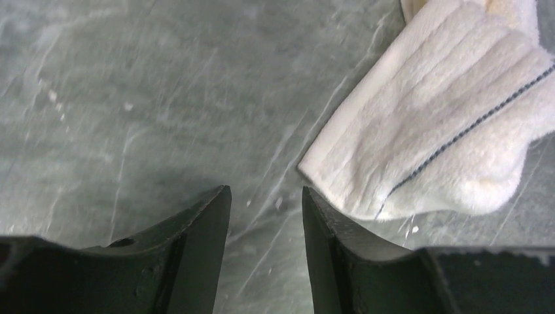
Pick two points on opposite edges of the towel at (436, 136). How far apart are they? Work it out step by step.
Physical span ≈ 13.1 cm
Edge pixels: (367, 220), (523, 33)
Span in the image = √((523 − 367)² + (220 − 33)²) = 244 px
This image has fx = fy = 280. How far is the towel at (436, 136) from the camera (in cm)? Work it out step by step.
Depth = focal length × physical span / span in the image = 280 × 13.1 / 244 = 15.0 cm
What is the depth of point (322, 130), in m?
0.177
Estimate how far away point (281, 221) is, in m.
0.175
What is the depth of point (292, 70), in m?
0.160
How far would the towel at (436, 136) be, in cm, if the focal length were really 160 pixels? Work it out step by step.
Depth = focal length × physical span / span in the image = 160 × 13.1 / 244 = 8.6 cm
